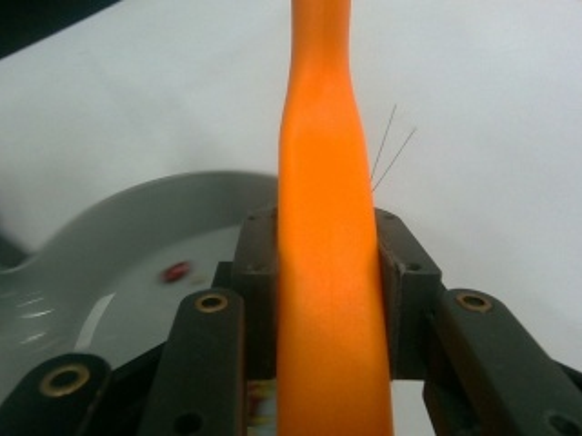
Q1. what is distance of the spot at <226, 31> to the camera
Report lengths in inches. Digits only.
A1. 12.3

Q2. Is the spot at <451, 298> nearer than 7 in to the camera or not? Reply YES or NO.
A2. YES

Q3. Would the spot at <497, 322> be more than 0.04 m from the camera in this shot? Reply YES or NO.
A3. YES

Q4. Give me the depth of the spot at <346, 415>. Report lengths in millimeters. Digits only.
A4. 71

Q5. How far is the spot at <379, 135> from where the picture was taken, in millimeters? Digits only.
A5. 238

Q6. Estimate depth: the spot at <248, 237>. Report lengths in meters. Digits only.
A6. 0.092

